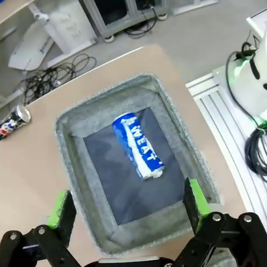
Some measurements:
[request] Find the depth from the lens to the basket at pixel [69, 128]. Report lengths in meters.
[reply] Around 0.409 meters
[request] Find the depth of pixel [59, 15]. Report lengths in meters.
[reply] Around 1.180 meters
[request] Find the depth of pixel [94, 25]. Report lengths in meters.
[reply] Around 1.456 meters
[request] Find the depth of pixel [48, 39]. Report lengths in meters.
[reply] Around 1.526 meters
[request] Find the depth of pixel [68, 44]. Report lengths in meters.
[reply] Around 1.429 meters
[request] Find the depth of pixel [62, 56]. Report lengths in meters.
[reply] Around 1.504 meters
